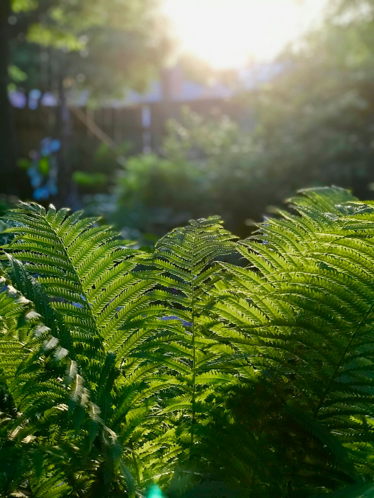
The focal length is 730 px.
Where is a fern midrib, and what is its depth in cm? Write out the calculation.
Location: (193, 336)
Edges: (193, 443), (196, 226)
Size in pixels = sqrt((196 - 193)**2 + (443 - 226)**2) = 217 px
Actual size ~ 50.0 cm
Depth = focal length * actual size / size in pixels = 730 * 50.0 / 217 = 168.2 cm
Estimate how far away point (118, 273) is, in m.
1.681
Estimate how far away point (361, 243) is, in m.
1.660
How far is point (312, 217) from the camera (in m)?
1.701
